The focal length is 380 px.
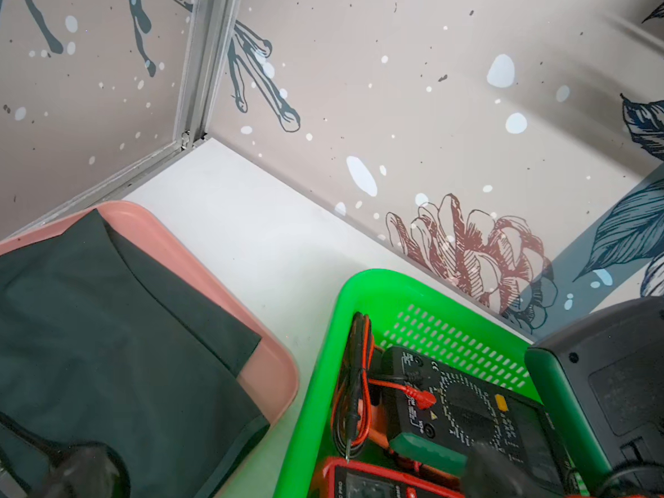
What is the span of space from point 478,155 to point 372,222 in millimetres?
168

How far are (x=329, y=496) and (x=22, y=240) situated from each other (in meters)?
0.320

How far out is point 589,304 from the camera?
577 millimetres

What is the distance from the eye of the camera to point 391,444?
11.12 inches

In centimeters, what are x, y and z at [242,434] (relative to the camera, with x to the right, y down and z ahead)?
(-6.6, 12.7, 27.1)

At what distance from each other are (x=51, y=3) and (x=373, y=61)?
0.350 meters

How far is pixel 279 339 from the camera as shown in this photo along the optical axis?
380 mm

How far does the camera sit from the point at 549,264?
0.564 m

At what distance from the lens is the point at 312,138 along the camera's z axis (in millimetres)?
561

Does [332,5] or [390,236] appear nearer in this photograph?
[332,5]

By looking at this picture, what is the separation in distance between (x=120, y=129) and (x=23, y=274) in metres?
0.234

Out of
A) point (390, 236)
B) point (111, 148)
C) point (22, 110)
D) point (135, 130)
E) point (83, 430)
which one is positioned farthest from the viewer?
point (390, 236)

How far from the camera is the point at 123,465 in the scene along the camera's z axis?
0.811 feet

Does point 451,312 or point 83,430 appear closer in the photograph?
point 83,430

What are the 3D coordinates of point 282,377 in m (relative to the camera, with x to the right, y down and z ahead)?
(-0.048, 0.111, 0.348)

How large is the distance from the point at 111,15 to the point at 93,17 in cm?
2.3

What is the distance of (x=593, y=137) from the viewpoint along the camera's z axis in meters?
0.477

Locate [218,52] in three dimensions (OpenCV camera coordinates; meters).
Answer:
(-0.161, -0.259, 0.516)

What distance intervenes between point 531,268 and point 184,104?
54.9cm

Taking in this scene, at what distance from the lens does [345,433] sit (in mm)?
275

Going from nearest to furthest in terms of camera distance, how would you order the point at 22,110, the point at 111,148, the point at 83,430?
the point at 83,430 < the point at 22,110 < the point at 111,148

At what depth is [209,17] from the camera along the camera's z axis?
47.5 centimetres

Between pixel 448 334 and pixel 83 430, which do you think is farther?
pixel 448 334
